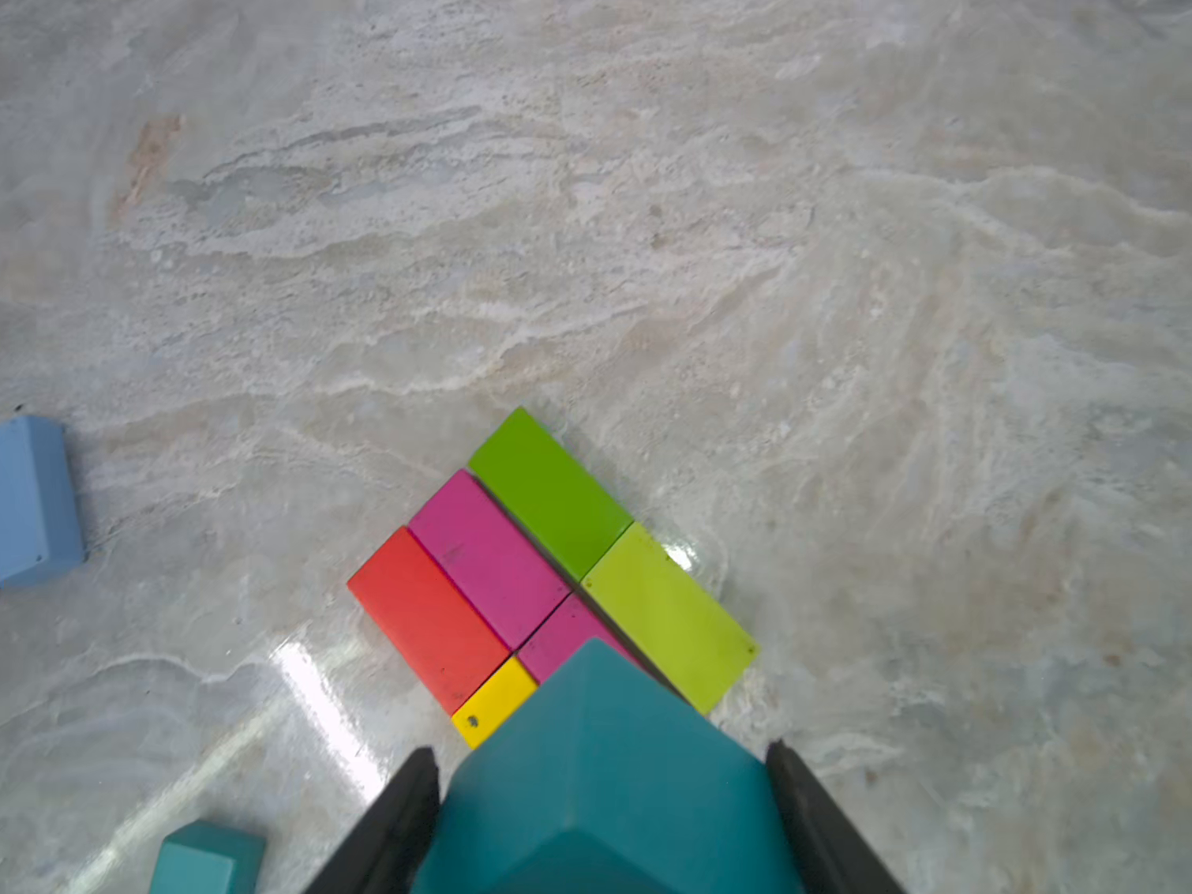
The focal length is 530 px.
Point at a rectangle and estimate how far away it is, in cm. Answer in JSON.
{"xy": [523, 467], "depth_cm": 20.0}
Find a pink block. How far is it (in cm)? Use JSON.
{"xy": [465, 533], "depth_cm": 19.7}
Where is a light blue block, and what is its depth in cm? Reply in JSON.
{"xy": [28, 533], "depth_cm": 20.7}
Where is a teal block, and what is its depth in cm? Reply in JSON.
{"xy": [208, 858], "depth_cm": 18.2}
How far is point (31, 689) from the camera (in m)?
0.212
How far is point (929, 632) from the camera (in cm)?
19.4
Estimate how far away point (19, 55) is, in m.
0.271
